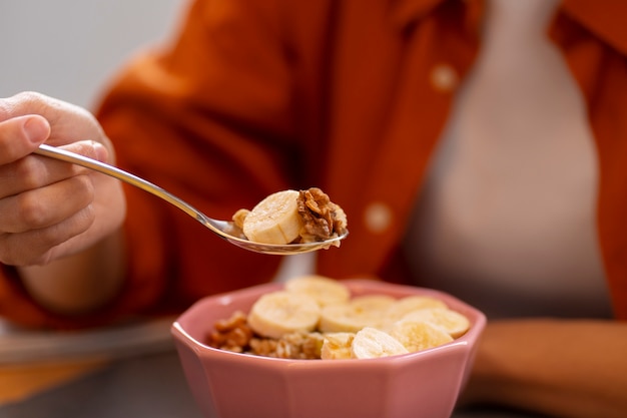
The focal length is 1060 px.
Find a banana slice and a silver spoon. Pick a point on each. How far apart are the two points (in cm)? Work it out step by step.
Banana slice: at (283, 314), depth ≈ 47.1 cm
Silver spoon: at (185, 207), depth ≈ 44.6 cm
Difference across the image ≈ 6.2 cm
Depth difference = 47.1 - 44.6 = 2.5 cm
Distance = sqrt(difference across the image^2 + depth difference^2) = sqrt(6.2^2 + 2.5^2) = 6.7 cm
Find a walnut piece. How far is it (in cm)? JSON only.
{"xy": [320, 217], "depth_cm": 44.8}
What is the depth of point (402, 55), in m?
0.691
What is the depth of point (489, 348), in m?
0.533
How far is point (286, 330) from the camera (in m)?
0.454
